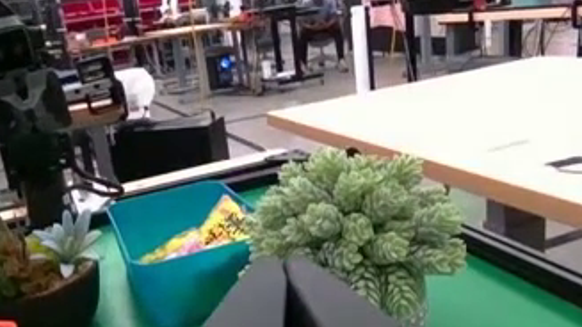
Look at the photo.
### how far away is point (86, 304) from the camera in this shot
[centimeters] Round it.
46

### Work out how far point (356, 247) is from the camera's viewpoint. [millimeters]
349

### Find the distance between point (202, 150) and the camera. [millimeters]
2777

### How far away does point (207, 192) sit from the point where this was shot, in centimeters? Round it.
63

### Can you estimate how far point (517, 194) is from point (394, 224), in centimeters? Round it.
34

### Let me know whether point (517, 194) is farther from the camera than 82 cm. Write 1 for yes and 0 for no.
0

